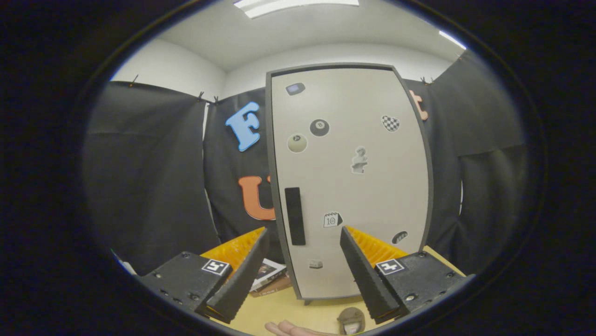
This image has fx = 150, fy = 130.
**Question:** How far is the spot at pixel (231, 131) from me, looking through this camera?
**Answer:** 102.2 centimeters

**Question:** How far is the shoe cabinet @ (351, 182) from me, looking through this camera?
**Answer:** 31.4 centimeters

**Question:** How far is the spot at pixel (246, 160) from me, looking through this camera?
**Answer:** 97.9 centimeters

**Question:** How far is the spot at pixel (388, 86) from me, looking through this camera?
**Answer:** 29.5 centimeters

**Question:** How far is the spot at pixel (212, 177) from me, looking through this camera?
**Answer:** 97.1 centimeters

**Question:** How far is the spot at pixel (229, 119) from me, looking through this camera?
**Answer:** 102.6 centimeters

